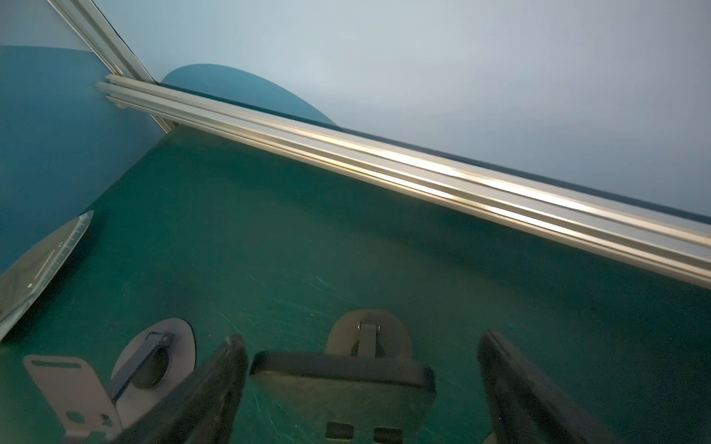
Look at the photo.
Q1. Which direction, left or right, aligns the end effector with the grey phone stand at (366, 335)?
A1. Confirmed: right.

Q2. Give the lateral move that would center the gripper on the dark phone at (341, 370).
A2. Roughly 0.4 centimeters left for the dark phone at (341, 370).

Q3. remaining TCP advance to the grey phone stand at (366, 335)?
A3. 9.3 centimeters more.

